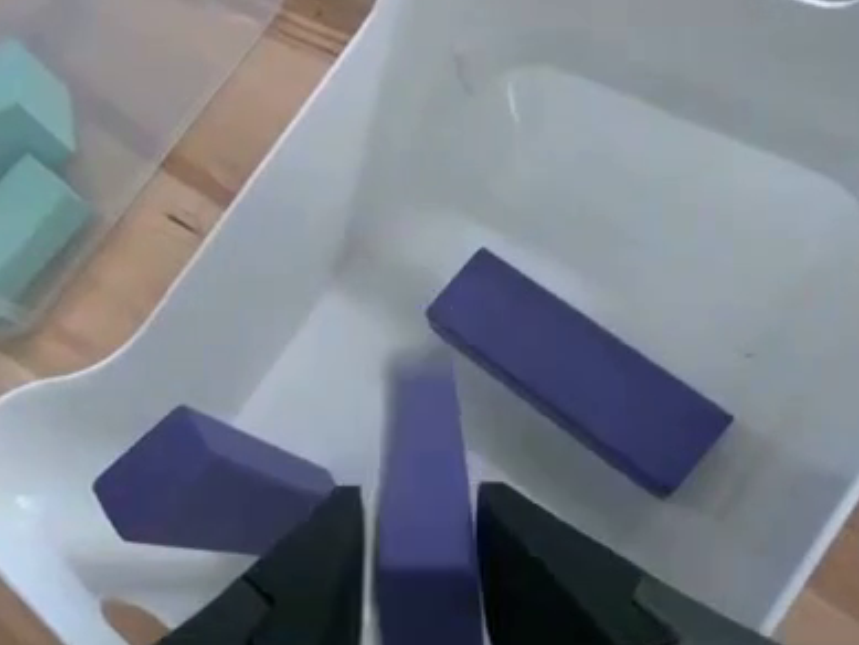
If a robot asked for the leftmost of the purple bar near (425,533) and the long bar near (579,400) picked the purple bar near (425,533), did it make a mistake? No.
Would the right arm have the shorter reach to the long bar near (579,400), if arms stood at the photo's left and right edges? Yes.
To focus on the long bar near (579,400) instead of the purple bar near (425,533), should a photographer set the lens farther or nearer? Farther.
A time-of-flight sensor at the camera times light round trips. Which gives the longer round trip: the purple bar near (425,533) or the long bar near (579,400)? The long bar.
